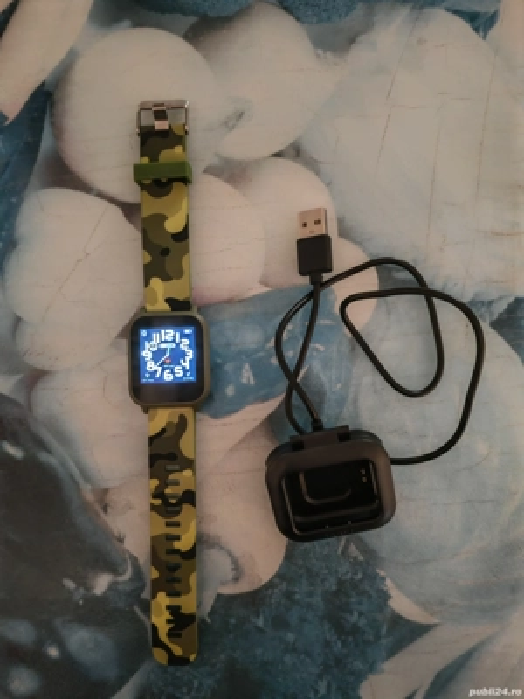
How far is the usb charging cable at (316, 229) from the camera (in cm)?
23.5
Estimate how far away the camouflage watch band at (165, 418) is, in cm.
23.4
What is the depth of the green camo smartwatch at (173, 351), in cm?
23.3
